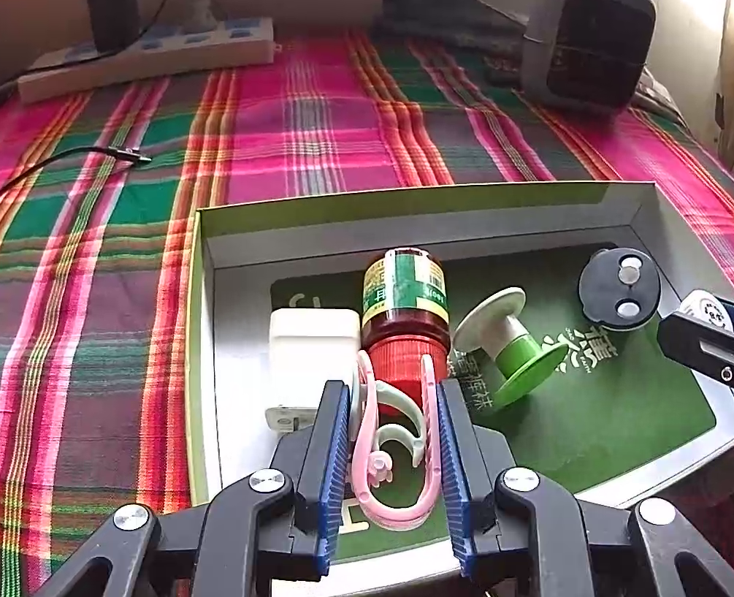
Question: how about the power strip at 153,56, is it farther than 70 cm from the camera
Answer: No.

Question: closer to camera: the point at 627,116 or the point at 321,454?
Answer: The point at 321,454.

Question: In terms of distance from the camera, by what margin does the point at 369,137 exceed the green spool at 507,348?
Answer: Approx. 12.8 cm.

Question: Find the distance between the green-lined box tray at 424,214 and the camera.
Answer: Approx. 19.9 cm.

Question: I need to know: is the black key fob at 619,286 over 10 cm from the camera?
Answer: Yes.

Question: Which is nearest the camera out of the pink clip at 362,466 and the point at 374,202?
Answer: The pink clip at 362,466.

